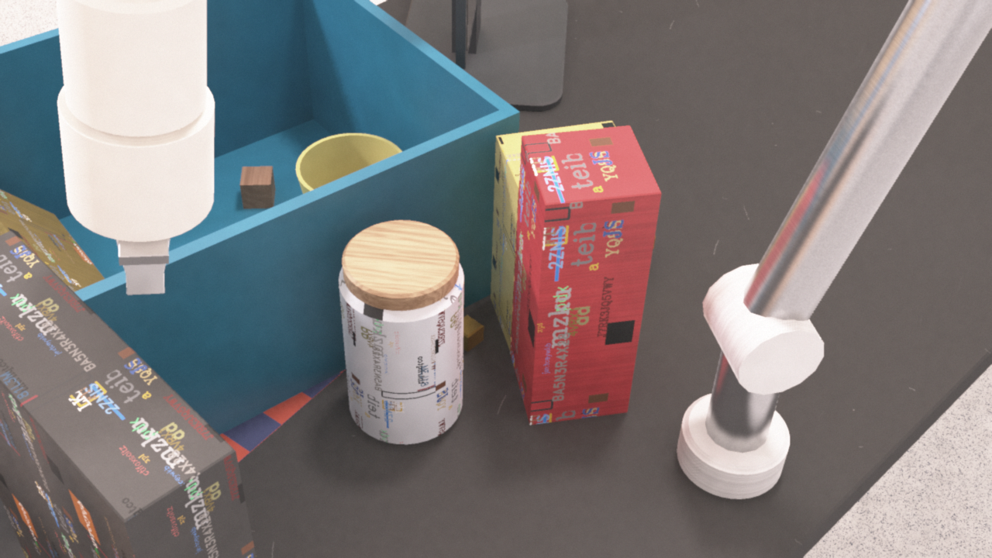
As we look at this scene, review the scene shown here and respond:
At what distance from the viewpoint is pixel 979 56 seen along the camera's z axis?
125.1 centimetres

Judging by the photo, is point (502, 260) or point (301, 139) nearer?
point (502, 260)

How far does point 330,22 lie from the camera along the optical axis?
1.02 m

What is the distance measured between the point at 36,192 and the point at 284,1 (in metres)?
0.27

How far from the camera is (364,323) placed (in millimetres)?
765

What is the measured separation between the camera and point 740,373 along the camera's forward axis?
72.9cm

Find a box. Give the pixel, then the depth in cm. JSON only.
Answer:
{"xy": [580, 270], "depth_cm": 76.5}

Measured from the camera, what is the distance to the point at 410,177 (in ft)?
2.70

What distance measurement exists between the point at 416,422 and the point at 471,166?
18.8cm

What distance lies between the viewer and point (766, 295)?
0.72 meters

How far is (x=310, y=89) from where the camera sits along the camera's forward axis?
110.7 cm

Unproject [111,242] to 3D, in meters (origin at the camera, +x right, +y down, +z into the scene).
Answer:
(-0.321, -0.030, 0.992)

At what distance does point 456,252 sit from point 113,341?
0.28m

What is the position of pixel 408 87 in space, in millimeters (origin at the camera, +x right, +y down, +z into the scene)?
(-71, -154, 954)

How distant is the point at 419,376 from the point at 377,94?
0.31 metres

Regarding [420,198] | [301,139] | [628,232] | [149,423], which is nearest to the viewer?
[149,423]

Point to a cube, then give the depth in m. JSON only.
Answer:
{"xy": [472, 333], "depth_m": 0.905}

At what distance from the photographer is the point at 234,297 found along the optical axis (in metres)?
0.78

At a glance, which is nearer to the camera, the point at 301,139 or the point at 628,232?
the point at 628,232
